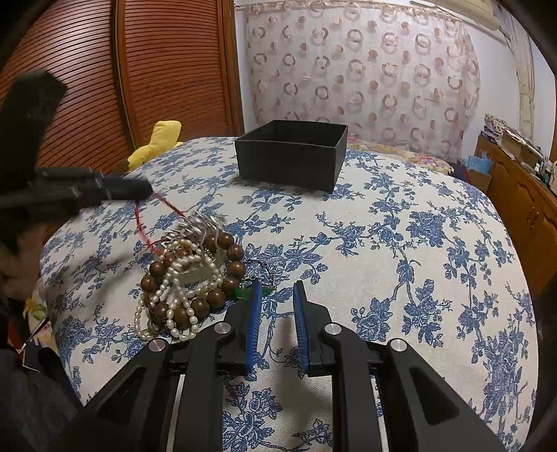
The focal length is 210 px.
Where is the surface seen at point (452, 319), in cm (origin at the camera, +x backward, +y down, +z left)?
(-11.3, 6.5, -13.3)

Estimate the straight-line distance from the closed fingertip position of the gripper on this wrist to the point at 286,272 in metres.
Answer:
0.037

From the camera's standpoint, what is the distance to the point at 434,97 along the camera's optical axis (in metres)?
1.219

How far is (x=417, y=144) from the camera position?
158.6cm

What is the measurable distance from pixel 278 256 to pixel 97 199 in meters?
0.150

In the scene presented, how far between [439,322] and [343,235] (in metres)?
0.116

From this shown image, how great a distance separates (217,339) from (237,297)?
0.077 m

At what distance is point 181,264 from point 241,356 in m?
0.108

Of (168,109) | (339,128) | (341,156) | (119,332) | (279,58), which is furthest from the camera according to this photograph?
(279,58)

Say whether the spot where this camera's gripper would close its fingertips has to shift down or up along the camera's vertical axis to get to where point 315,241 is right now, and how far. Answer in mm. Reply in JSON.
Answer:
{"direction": "up", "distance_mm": 30}

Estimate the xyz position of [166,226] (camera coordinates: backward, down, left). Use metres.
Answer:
(-0.217, -0.009, 0.124)

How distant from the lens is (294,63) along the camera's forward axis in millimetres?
1578

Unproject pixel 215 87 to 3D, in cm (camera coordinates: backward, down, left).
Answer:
(-103.5, -88.8, 37.6)

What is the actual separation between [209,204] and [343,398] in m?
0.237

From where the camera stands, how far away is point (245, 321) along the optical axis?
0.085m

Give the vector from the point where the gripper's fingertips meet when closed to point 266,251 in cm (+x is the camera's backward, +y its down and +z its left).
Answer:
(-5.3, -2.2, 1.1)

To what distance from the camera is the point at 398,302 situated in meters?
0.134

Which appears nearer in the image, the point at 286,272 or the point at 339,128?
the point at 286,272

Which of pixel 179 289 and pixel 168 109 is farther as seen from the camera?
pixel 168 109

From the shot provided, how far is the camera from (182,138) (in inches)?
38.20

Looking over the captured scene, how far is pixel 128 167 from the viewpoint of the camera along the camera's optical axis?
52.6 cm

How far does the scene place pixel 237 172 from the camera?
306 mm

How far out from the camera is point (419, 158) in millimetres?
1038

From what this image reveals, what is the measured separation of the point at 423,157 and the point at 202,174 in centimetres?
133.9

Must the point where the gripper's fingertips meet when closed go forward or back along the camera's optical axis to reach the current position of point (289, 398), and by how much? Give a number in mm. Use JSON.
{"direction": "back", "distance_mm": 35}

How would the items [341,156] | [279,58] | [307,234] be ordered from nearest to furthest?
[307,234] < [341,156] < [279,58]

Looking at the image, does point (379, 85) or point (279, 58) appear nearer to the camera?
point (379, 85)
